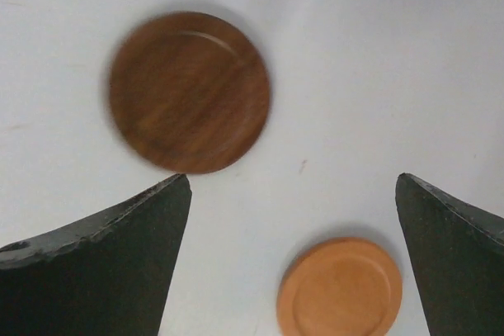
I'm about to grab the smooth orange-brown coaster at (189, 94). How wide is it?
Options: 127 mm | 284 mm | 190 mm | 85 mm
85 mm
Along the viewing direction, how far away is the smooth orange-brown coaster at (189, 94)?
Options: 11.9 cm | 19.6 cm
19.6 cm
